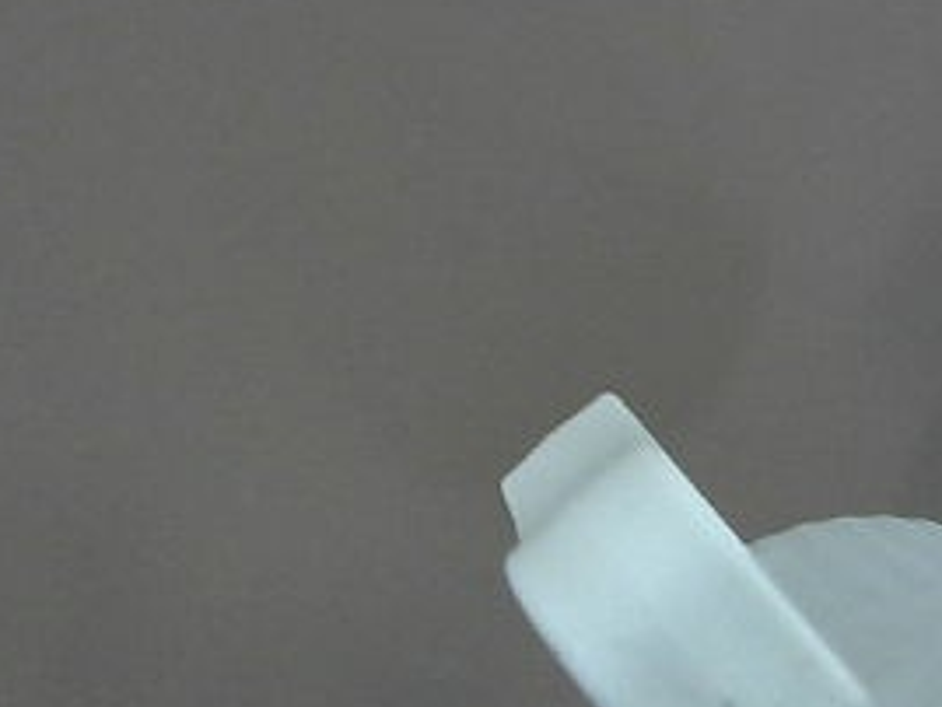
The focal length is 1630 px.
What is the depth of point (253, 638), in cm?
27.8
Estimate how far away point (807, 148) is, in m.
0.283
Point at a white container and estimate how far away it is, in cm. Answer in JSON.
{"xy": [775, 680], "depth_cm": 17.4}
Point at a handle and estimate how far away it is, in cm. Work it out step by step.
Position in the image: (635, 582)
Opposite edges: (578, 680), (742, 543)
Size in the image = √((742 - 578)² + (680 - 543)²) = 214 px
Real size ≈ 2.3 cm
Depth = focal length × real size / size in the image = 1630 × 2.3 / 214 = 17.5 cm
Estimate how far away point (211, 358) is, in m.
0.273
